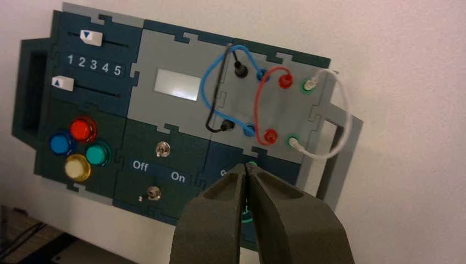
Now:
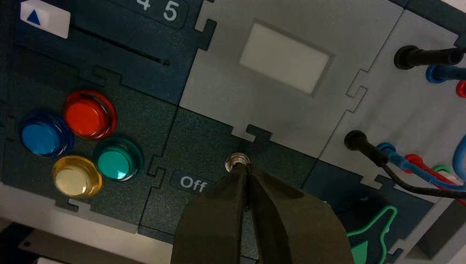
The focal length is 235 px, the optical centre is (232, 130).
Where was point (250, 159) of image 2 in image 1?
[169, 145]
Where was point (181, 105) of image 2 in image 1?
[128, 117]
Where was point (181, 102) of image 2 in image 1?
[128, 116]
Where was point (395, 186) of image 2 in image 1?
[268, 153]
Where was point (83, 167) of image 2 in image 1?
[80, 160]
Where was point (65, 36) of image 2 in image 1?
[71, 90]
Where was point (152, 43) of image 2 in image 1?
[110, 87]
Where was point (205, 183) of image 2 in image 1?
[147, 164]
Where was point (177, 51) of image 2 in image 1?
[122, 89]
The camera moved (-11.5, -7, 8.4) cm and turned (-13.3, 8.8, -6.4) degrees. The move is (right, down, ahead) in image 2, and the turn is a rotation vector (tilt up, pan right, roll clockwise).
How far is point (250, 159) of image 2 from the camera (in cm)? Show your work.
Match in image 1: (169, 145)
Lens distortion: small
Corrected for the turn = (169, 145) rotated by (13.3, -8.8, 6.4) degrees = (129, 79)
Shift in x = 129 − 250 = -121 px
Pixels from centre = 129 − 232 = -103 px
Depth = (focal length × move right − pixels from centre × move ahead) ÷ shift = (235 × (-11.5) − (-103) × 8.4) ÷ (-121) = (-2702.5 − (-865.2)) ÷ (-121) = -1837.3 ÷ (-121) = 15.2 cm
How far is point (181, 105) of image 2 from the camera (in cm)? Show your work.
Match in image 1: (128, 117)
Lens distortion: small
Corrected for the turn = (128, 117) rotated by (13.3, -8.8, 6.4) degrees = (80, 41)
Shift in x = 80 − 181 = -101 px
Pixels from centre = 80 − 232 = -152 px
Depth = (focal length × move right − pixels from centre × move ahead) ÷ shift = (235 × (-11.5) − (-152) × 8.4) ÷ (-101) = (-2702.5 − (-1276.8)) ÷ (-101) = -1425.7 ÷ (-101) = 14.1 cm
